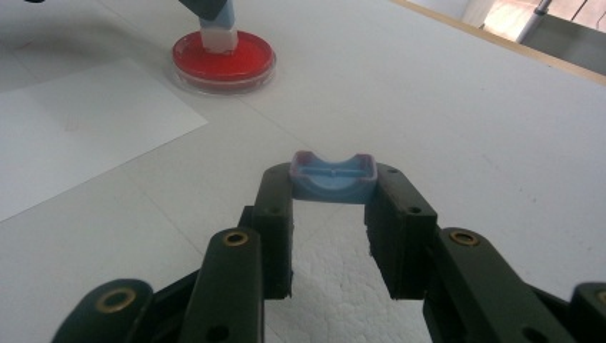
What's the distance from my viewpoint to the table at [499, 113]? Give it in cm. Around 25.4 centimetres.
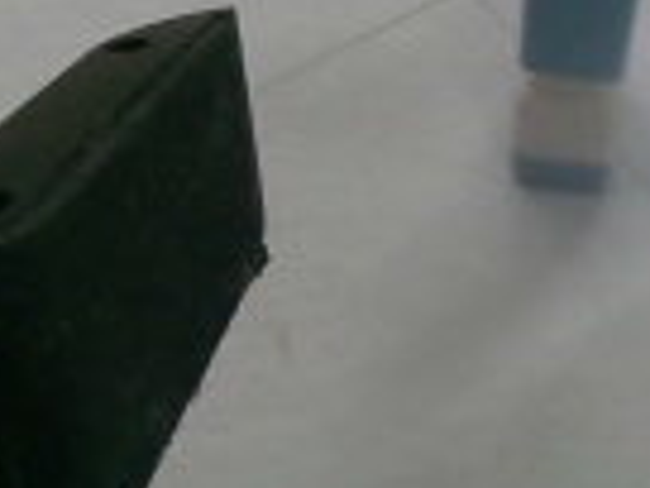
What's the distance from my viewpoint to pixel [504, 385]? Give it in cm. Around 15.0 centimetres.
